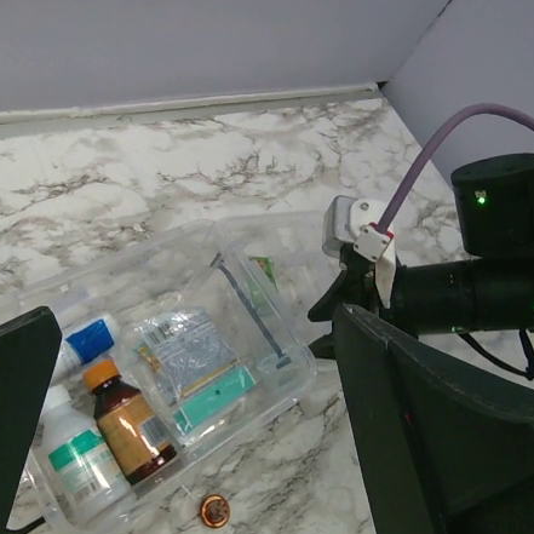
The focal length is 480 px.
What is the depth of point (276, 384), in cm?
41.7
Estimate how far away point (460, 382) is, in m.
0.08
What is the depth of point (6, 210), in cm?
48.0
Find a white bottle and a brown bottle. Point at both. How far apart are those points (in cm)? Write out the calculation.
White bottle: at (93, 481), depth ≈ 34.8 cm
Brown bottle: at (136, 437), depth ≈ 37.3 cm
Offset in the image plane ≈ 3.6 cm
Depth offset = 37.3 − 34.8 = 2.5 cm
Distance = √(offset in the image plane² + depth offset²) = √(3.6² + 2.5²) = 4.4 cm
